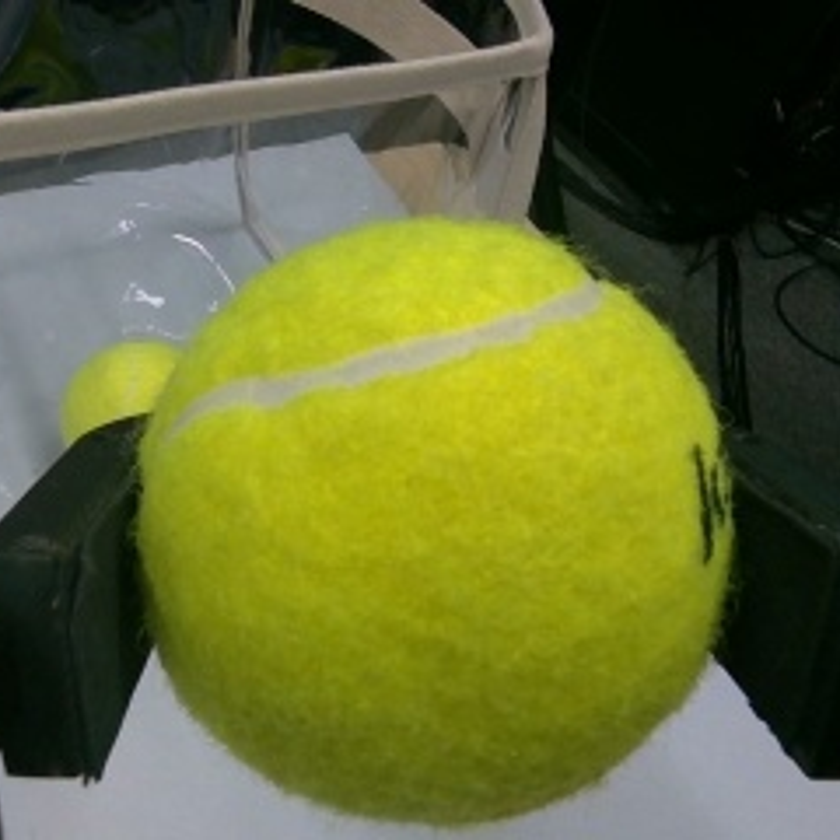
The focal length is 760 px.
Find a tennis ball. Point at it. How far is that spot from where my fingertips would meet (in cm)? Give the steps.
Where the fingertips would meet: at (412, 463), depth: about 11.2 cm
Tennis ball: at (439, 533), depth: about 6.5 cm
Ahead = object depth - fingertip depth = 6.5 - 11.2 = -4.7 cm
Right of the fingertips: about -0.1 cm
Down from the fingertips: about 0.3 cm
Straight-line distance = sqrt(ahead^2 + right^2 + down^2) = sqrt((-4.7)^2 + (-0.1)^2 + 0.3^2) = 4.7 cm
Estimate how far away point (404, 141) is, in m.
0.560
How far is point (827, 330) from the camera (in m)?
1.464
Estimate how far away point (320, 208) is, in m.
0.483
